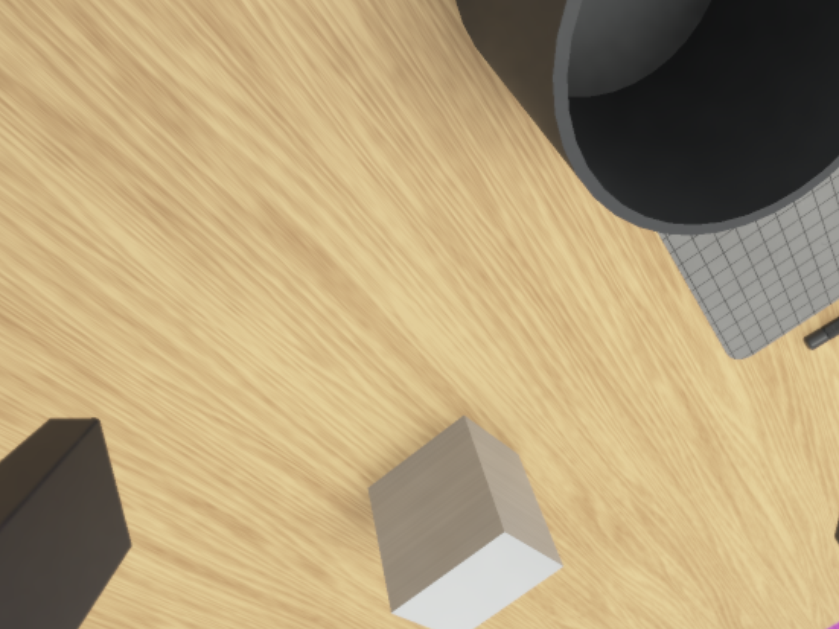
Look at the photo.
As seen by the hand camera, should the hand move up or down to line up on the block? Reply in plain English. In the picture, down.
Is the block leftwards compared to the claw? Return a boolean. True
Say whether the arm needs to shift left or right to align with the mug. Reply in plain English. Confirmed: right.
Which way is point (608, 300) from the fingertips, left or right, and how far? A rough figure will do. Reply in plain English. Probably 2 inches right.
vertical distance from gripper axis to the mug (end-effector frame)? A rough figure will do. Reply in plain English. About 2 inches up.
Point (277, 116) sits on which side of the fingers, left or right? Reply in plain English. Hmm, left.
